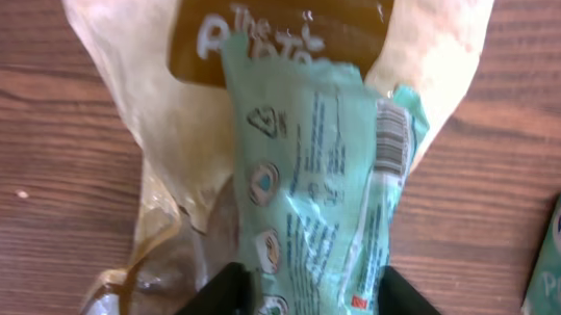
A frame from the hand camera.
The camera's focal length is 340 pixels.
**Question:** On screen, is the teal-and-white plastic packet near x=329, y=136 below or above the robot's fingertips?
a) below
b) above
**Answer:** b

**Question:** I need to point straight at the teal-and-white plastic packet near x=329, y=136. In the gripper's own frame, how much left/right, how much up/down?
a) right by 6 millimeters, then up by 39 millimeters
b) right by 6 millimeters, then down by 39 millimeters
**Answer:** a

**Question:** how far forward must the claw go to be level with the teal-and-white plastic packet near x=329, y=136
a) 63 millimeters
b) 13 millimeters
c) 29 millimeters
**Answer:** b

